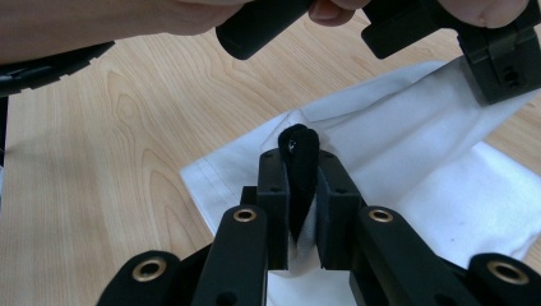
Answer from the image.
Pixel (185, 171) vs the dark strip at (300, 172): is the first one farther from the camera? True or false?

true

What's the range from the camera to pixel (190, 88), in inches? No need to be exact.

12

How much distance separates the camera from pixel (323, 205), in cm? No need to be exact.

8

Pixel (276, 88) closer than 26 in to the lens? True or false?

true

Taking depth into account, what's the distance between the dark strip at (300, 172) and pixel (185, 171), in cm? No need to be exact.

16

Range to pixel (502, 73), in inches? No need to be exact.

5

